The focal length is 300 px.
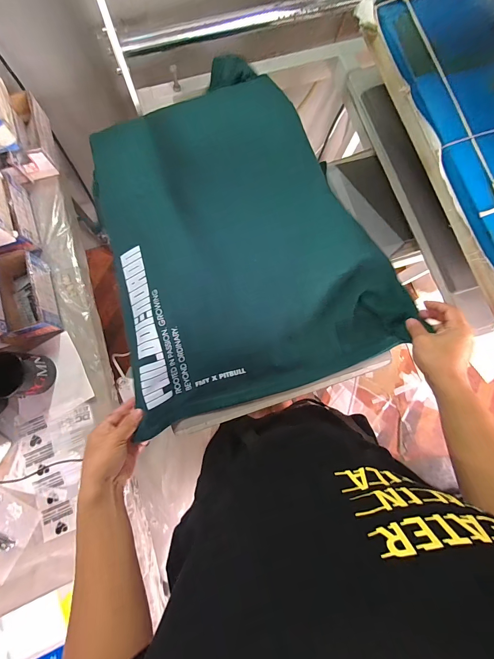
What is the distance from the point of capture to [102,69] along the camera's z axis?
0.690 metres

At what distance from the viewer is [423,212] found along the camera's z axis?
571 millimetres

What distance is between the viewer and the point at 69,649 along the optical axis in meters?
0.323

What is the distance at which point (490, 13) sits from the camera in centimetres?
48.9

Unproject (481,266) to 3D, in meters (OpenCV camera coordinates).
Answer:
(0.351, -0.096, 0.460)

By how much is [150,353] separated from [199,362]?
0.081 metres

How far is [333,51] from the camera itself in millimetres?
708

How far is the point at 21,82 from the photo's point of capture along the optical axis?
0.626 meters

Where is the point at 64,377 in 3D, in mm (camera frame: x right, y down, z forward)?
(-378, 99, 607)

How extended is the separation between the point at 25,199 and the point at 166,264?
43.5 centimetres

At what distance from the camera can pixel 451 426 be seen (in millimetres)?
410

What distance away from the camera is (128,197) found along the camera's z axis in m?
0.488

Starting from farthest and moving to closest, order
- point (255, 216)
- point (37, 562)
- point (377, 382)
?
point (377, 382) > point (37, 562) > point (255, 216)

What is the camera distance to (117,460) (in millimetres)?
422

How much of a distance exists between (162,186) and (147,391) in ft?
1.082

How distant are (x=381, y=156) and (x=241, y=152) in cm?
30.4

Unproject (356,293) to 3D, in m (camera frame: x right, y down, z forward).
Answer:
(0.190, -0.063, 0.525)

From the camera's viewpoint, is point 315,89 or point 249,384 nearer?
point 249,384

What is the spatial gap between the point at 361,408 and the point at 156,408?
1128mm

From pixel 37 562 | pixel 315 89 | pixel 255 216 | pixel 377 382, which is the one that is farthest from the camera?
pixel 377 382

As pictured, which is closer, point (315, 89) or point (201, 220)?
point (201, 220)

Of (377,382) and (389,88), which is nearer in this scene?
(389,88)
